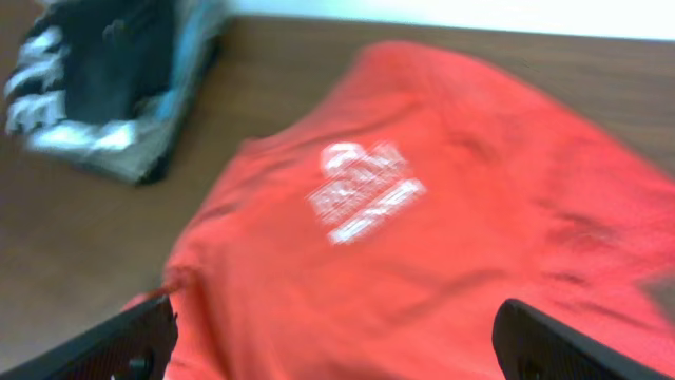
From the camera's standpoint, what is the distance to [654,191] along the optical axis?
287mm

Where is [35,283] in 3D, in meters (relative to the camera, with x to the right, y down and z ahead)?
(-0.430, 0.136, 0.487)

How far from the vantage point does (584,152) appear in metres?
0.312

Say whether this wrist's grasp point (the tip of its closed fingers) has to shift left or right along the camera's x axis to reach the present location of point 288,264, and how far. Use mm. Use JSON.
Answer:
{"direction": "left", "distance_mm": 50}

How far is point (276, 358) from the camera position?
34.7 cm

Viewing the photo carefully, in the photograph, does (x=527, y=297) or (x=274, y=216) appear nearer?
(x=527, y=297)

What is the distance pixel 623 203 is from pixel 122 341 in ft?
1.206

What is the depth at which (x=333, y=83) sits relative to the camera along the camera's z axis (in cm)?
42.4

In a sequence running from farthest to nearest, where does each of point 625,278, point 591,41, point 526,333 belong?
1. point 591,41
2. point 625,278
3. point 526,333

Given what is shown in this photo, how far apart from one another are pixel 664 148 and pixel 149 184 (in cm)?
57.3

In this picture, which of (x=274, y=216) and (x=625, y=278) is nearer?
(x=625, y=278)

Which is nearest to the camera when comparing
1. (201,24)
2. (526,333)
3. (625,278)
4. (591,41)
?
(526,333)

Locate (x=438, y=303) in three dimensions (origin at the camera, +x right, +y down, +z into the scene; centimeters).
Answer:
(9.6, 10.6, 31.5)

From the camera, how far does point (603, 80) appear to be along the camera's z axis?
32.4 cm

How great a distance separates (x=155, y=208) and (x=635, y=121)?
1.773 ft

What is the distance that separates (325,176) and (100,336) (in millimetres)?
327

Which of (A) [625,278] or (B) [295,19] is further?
(B) [295,19]

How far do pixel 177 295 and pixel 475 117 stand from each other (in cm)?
39.2

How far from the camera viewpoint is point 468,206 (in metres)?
0.331

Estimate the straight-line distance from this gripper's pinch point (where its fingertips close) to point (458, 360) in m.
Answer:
0.256

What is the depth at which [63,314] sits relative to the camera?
45.4cm

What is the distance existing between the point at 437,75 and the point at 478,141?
9.2 centimetres

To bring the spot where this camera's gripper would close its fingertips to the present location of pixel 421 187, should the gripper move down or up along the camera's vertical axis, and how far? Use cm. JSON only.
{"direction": "up", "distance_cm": 3.6}

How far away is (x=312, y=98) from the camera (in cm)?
42.7

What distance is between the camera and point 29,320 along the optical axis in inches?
18.52

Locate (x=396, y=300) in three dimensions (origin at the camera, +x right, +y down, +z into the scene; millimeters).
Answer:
(59, 107, 327)

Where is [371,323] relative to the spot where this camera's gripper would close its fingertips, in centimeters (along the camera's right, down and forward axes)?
(3.6, 9.5, 23.3)
